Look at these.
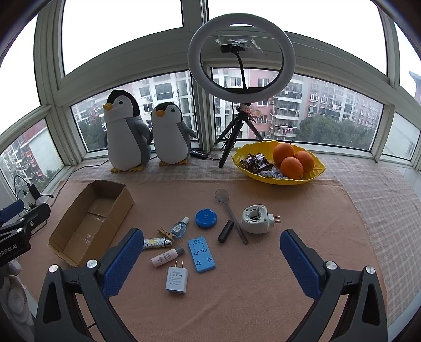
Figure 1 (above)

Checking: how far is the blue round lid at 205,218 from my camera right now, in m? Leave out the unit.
0.367
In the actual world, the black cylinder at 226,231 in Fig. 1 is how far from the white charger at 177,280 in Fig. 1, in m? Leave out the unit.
0.143
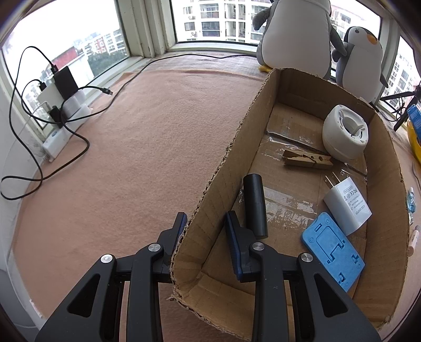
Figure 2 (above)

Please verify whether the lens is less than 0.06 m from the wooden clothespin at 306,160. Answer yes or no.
no
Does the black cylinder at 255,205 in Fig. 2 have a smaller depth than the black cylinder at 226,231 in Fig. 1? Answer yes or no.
yes
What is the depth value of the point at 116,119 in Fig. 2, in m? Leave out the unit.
0.225
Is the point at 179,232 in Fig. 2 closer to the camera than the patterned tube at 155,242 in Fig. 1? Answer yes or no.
yes
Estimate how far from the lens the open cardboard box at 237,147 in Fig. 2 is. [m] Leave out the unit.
0.106
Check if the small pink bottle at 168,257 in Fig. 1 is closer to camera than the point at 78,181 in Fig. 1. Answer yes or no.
yes
